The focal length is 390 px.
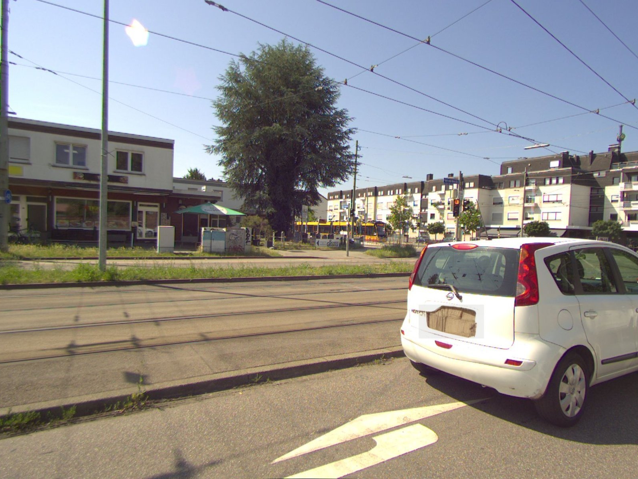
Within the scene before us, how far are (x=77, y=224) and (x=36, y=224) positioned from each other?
8.10ft

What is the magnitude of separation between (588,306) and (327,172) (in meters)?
40.1

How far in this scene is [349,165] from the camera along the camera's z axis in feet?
134

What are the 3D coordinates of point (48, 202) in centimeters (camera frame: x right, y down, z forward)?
(-1721, -226, 2453)

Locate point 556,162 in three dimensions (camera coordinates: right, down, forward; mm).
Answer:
(39650, -12375, 66692)

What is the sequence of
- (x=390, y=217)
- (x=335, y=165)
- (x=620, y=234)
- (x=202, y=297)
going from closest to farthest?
(x=202, y=297) < (x=335, y=165) < (x=620, y=234) < (x=390, y=217)

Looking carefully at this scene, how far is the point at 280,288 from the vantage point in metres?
9.74

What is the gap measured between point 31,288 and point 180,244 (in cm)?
1658

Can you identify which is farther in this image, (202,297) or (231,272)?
(231,272)

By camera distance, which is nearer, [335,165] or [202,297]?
[202,297]

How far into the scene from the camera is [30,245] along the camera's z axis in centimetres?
1751

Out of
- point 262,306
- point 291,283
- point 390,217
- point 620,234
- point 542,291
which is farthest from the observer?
point 390,217

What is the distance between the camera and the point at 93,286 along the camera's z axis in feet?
29.3

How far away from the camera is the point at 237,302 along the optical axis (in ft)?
25.2

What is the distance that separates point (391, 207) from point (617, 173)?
35.5 metres

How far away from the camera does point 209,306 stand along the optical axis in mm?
7272

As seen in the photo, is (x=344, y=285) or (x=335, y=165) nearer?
(x=344, y=285)

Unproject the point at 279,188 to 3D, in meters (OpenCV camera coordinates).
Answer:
(-3.80, -4.61, 37.16)

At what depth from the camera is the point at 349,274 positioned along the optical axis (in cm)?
1316

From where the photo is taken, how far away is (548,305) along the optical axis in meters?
3.26

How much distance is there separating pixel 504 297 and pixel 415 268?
107cm

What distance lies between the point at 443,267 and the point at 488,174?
7683 cm

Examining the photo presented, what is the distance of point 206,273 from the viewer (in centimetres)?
1076
